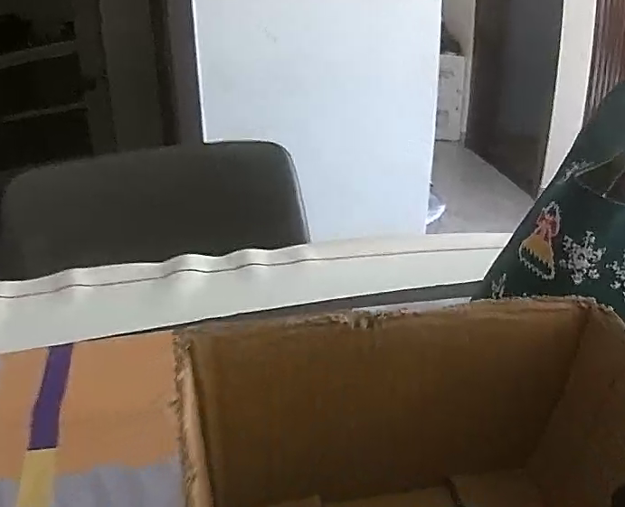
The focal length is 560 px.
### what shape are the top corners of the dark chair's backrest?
the top corners are rounded.

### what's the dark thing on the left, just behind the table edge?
that's the back of a chair.

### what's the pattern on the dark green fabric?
it has a little figure in a yellow skirt and some white sprig-like designs on it.

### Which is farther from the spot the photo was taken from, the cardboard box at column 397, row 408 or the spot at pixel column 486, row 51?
The spot at pixel column 486, row 51

